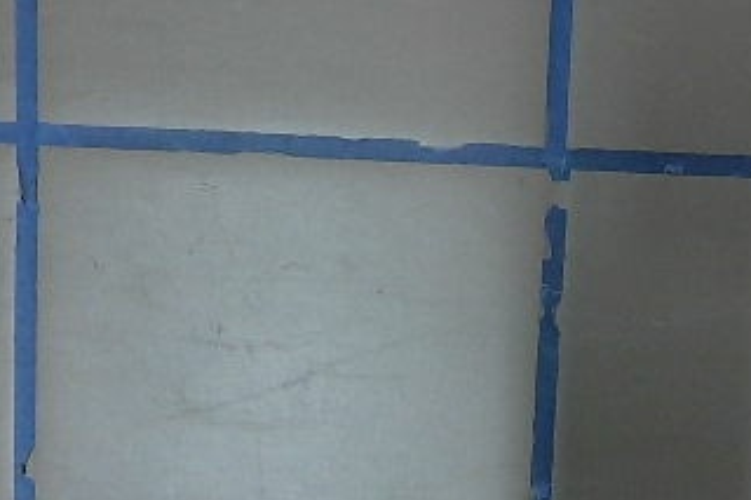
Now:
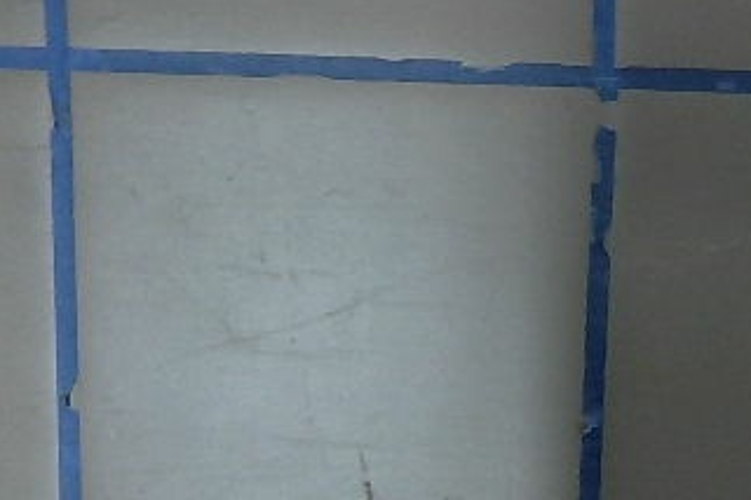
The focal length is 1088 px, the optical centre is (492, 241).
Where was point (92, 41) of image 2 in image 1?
[61, 116]
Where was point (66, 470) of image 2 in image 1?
out of view
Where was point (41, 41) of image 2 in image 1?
[11, 115]
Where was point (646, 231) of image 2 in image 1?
[596, 307]
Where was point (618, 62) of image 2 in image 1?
[570, 143]
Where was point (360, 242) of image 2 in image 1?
[316, 315]
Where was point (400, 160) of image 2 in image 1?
[356, 236]
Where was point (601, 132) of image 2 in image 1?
[553, 211]
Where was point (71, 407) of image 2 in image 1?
[27, 476]
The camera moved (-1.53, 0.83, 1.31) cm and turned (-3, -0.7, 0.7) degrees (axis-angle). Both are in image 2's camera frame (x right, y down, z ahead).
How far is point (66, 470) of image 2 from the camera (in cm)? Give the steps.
Match in image 1: out of view, so can't triangulate
Depth ≈ 50.8 cm
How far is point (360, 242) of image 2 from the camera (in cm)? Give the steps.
Match in image 1: (316, 315)
Lens distortion: small
Corrected for the turn = (316, 315) rotated by (3, 0.7, -0.7) degrees = (331, 260)
Shift in x = 331 - 360 = -29 px
Pixels from centre = 331 - 492 = -161 px
Depth = (focal length * move right - pixels from centre * move ahead) / shift = (1088 * (-1.53) - (-161) * 1.31) / (-29) = (-1664.64 - (-210.91)) / (-29) = -1453.73 / (-29) = 50.1 cm
